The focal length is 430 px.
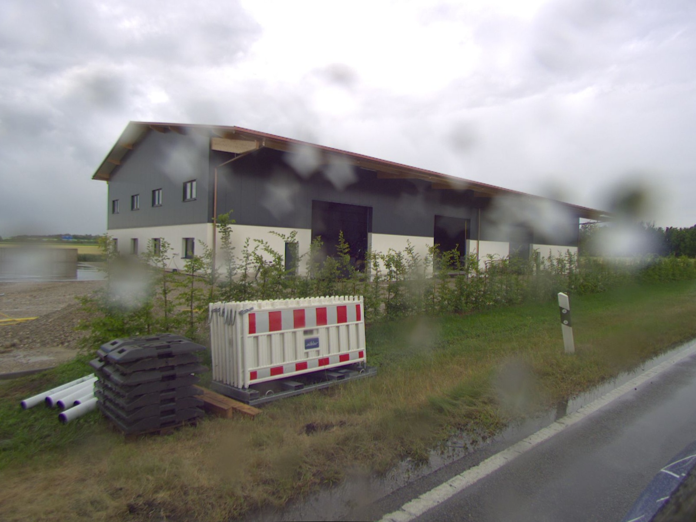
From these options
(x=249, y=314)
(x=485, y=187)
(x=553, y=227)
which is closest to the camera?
(x=249, y=314)

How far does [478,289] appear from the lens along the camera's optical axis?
42.6ft

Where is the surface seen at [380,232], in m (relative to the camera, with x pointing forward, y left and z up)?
(33.94, -2.55, 2.15)

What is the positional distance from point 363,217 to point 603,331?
181 feet

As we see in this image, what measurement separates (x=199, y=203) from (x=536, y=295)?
60.2 feet

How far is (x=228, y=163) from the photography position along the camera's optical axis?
2477 cm

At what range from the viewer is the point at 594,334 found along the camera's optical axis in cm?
837

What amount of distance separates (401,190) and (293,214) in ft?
36.5

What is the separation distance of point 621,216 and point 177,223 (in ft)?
186

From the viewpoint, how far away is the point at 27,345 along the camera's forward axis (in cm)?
851

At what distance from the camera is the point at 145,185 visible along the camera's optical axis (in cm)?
3200

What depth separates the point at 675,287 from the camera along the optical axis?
80.7ft

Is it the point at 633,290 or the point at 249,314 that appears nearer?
the point at 249,314

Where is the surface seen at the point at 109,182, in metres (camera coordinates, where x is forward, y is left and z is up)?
(39.18, 22.23, 7.05)

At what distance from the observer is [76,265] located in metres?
42.5

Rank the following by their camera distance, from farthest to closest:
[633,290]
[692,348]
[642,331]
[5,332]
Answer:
1. [633,290]
2. [5,332]
3. [642,331]
4. [692,348]

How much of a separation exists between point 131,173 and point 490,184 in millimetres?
28923

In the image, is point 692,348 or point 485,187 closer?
point 692,348

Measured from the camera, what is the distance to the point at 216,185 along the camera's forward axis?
24371mm

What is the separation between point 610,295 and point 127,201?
34.2 m

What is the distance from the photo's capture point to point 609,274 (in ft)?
68.4

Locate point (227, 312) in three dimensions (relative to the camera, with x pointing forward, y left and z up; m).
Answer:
(5.55, 1.57, -0.65)

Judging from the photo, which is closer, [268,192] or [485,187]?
[268,192]
